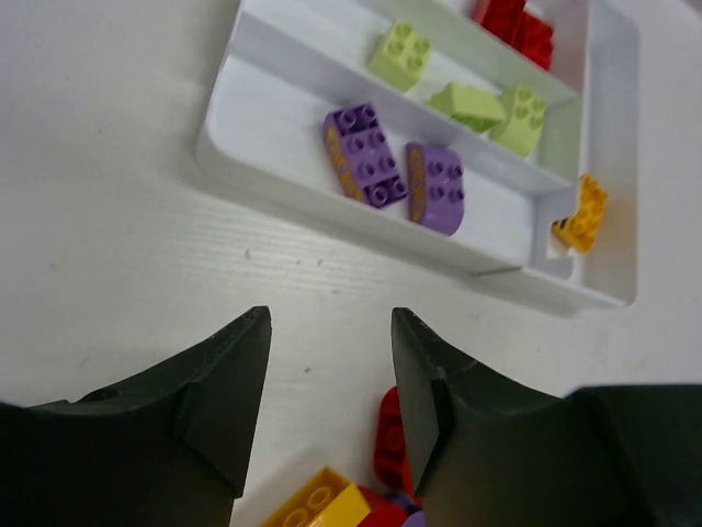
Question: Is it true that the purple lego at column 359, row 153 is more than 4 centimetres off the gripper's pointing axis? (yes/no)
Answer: no

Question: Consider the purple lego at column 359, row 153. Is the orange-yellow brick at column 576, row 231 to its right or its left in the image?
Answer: right

